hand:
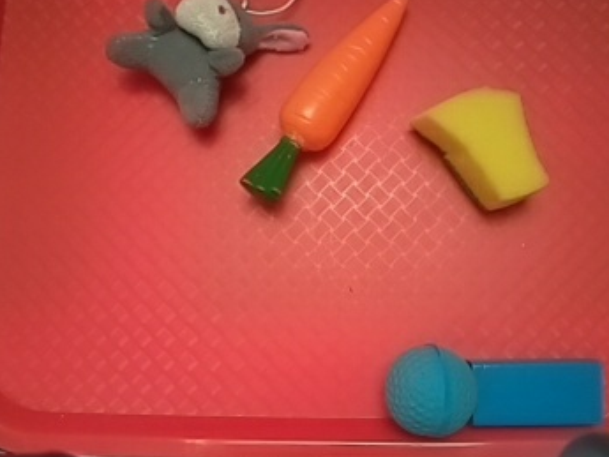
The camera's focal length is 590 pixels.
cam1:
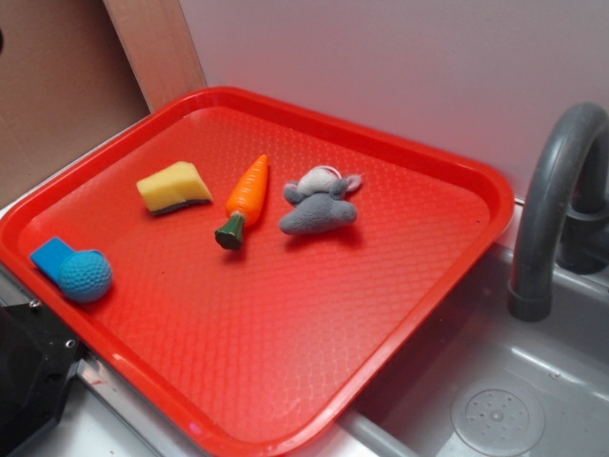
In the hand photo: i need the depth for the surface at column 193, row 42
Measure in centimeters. Roughly 25.9 cm
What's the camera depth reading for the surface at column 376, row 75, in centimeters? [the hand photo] Roughly 27.8 cm
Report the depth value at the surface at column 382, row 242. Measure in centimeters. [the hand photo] Roughly 26.4 cm
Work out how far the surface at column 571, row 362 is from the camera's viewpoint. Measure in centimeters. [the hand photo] Roughly 24.3 cm
